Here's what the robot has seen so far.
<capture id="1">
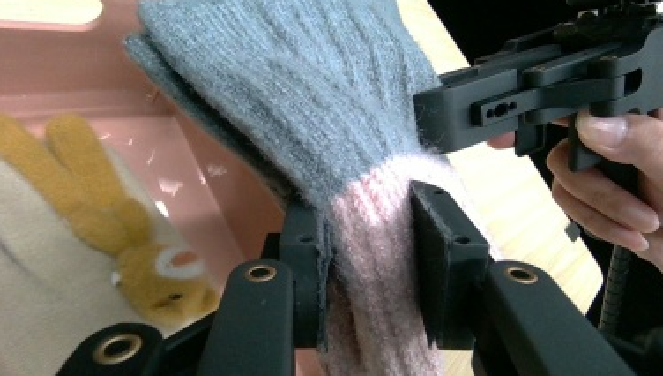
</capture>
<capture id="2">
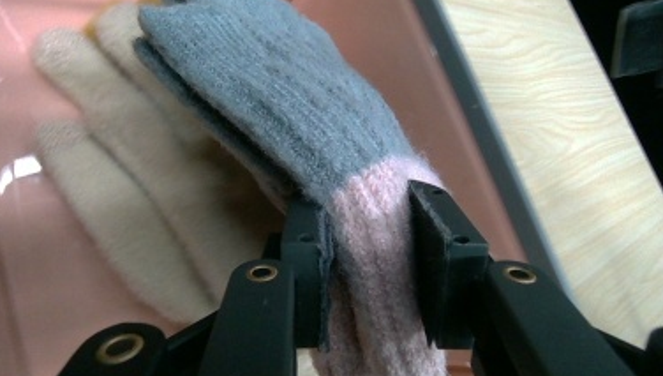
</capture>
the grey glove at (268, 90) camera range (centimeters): 8.6
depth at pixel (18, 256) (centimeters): 14.0
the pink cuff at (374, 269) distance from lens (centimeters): 8.6
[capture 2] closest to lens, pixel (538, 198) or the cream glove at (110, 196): cream glove at (110, 196)
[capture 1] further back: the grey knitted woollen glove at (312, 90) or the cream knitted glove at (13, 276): cream knitted glove
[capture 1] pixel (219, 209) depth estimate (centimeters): 25.9
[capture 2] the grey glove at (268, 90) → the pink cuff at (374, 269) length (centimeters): 4.6
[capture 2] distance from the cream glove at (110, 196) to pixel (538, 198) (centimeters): 34.4
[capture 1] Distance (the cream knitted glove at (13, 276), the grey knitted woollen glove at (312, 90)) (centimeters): 14.8
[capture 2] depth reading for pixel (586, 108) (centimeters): 48.7
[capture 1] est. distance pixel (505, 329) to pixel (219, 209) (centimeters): 22.4
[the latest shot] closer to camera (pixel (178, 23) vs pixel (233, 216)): pixel (178, 23)
